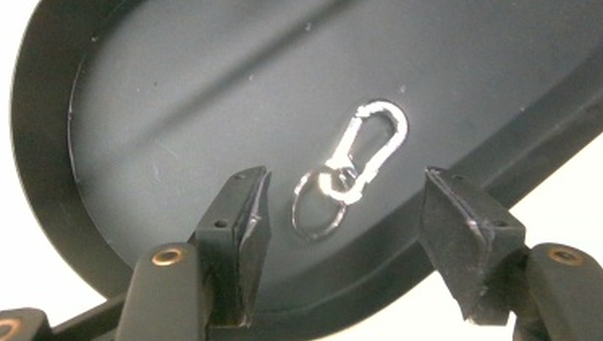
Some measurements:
Find which of the surface at (210, 252) and the surface at (340, 180) lies farther from the camera. Reply in plain English.
Answer:
Ranking the surface at (210, 252) and the surface at (340, 180) by depth, the farther comes out as the surface at (340, 180).
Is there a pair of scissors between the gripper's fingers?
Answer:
No, there isn't
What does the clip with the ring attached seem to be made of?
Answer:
Shiny metal
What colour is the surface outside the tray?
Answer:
The surface outside the tray is white.
